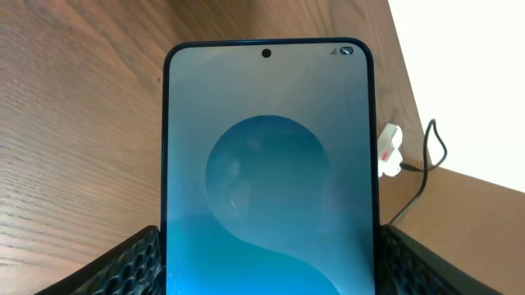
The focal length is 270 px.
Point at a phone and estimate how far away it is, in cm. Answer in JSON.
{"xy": [271, 222], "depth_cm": 9.0}
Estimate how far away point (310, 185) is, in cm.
9.1
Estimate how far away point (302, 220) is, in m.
0.091
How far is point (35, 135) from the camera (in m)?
0.200
